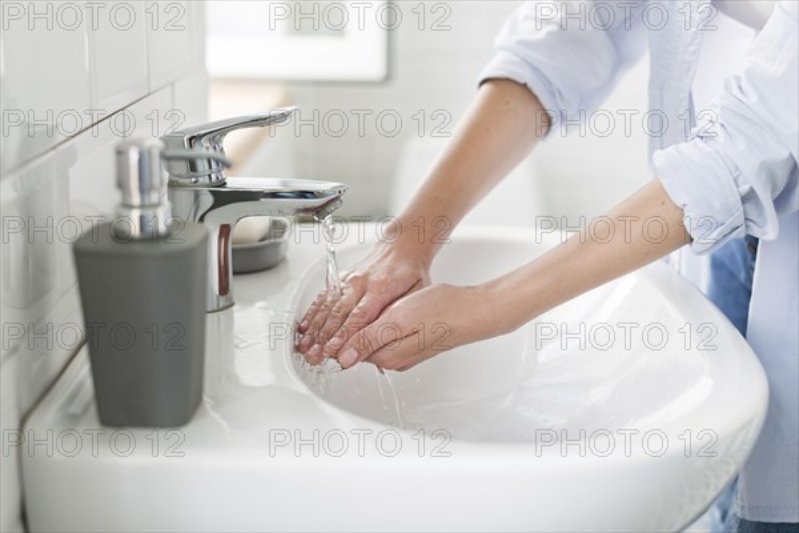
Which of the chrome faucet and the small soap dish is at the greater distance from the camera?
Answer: The small soap dish
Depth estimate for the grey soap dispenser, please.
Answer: About 986mm
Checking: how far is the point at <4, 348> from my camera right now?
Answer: About 1008mm
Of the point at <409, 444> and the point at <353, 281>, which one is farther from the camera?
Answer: The point at <353, 281>
